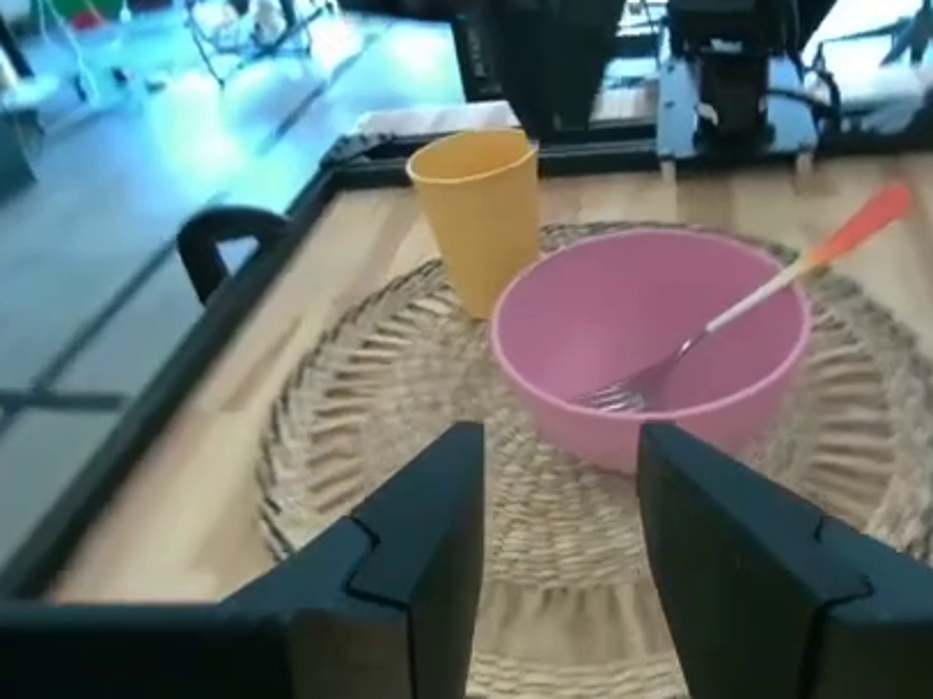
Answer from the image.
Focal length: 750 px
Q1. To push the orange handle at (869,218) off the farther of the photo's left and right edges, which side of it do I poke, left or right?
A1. right

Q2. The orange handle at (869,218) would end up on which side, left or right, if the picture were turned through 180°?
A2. left

